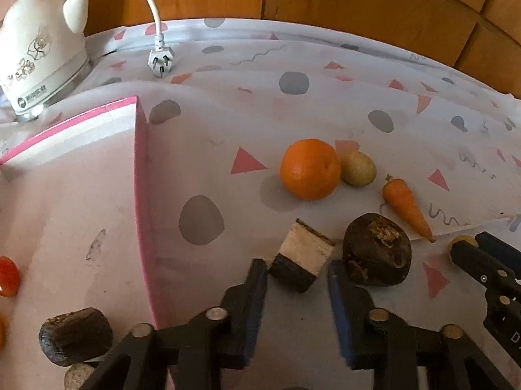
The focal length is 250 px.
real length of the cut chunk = 3.2 cm
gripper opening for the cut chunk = 2.2 cm
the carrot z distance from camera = 17.3 cm
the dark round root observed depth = 13.4 cm
